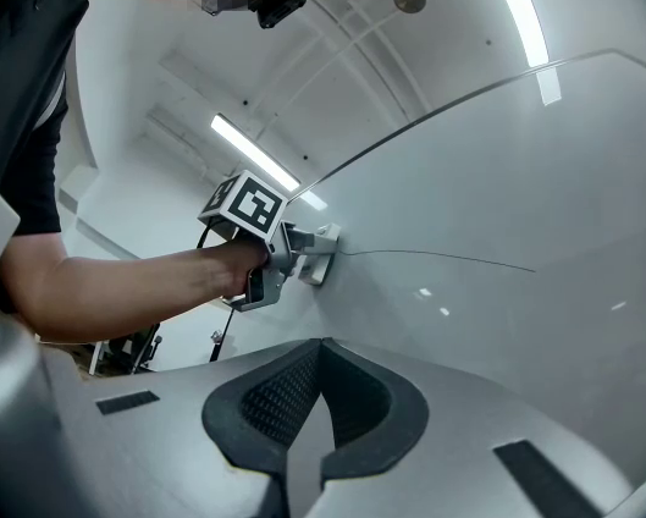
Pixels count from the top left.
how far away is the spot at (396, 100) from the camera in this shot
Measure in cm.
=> 140.1 cm
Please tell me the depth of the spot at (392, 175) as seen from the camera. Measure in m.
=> 0.311 m
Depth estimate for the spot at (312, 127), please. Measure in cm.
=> 193.3 cm
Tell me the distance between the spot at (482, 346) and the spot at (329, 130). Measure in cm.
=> 245.0 cm
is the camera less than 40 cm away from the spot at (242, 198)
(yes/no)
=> yes
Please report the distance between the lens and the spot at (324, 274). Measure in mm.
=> 294 mm
